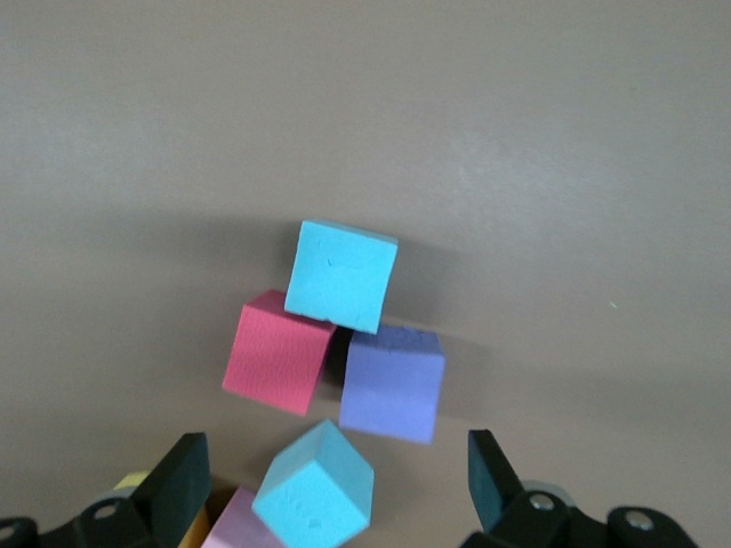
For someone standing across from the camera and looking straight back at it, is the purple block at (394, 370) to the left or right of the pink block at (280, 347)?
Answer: left
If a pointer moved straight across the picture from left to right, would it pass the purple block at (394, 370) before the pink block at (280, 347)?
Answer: no
